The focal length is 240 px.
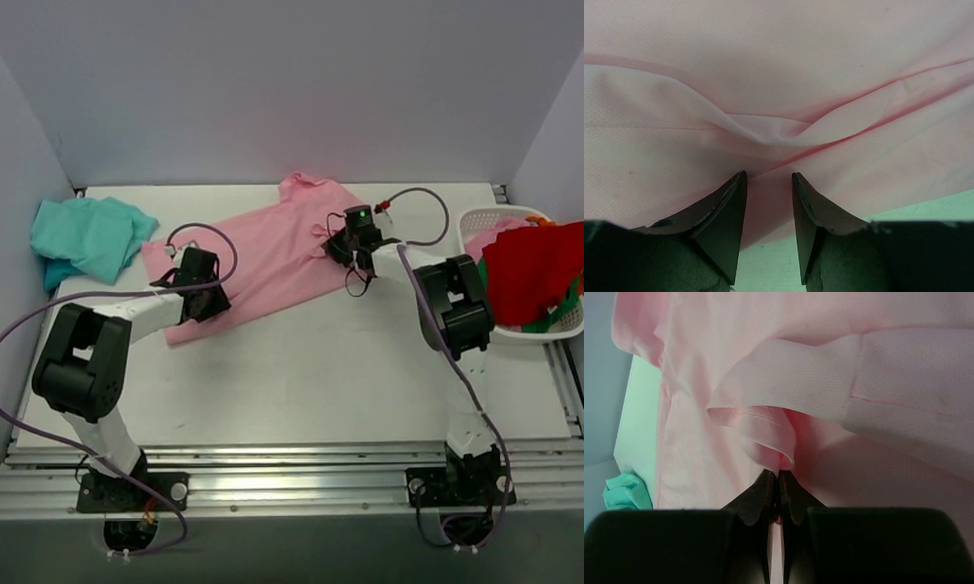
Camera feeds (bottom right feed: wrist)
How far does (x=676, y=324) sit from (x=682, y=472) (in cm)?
17.7

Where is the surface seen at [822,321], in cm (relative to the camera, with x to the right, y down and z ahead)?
(2.1, -5.6, 11.6)

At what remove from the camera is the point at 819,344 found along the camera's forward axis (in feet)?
0.397

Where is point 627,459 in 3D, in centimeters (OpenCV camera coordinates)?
(-34.4, 5.1, 54.4)

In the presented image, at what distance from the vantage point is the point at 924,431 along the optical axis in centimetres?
9.2

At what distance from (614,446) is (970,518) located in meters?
0.731

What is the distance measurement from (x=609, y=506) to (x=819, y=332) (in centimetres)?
63.2

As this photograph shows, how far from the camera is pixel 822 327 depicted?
117mm

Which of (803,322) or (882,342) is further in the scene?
(803,322)

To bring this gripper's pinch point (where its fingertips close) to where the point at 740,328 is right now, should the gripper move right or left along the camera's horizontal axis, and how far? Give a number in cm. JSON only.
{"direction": "left", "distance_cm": 2.2}

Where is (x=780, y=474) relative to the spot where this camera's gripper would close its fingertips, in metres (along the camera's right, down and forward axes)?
(0.004, 0.001, -0.023)

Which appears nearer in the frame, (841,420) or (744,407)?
(841,420)

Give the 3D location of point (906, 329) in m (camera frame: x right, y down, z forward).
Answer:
(0.050, -0.042, 0.092)

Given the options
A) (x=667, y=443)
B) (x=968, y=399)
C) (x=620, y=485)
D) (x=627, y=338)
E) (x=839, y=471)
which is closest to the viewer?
(x=968, y=399)

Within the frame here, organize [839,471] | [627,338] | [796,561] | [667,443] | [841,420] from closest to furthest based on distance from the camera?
[796,561], [841,420], [839,471], [627,338], [667,443]

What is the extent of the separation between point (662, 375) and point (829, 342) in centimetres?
20.1

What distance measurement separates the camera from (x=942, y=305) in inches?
3.24

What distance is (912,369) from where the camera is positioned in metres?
0.093

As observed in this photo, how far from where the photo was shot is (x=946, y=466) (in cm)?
9.3

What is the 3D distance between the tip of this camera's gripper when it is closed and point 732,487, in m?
0.088

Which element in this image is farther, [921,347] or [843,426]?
[843,426]

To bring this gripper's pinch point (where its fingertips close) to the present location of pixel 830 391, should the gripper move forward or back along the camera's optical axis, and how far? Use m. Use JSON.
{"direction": "back", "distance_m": 0.039}

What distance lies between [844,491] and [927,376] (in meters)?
0.070

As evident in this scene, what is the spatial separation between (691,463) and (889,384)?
23.6cm

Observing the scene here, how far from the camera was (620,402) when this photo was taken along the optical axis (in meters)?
0.448

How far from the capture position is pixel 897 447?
10.3 cm

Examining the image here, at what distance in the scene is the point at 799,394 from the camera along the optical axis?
12.0 cm
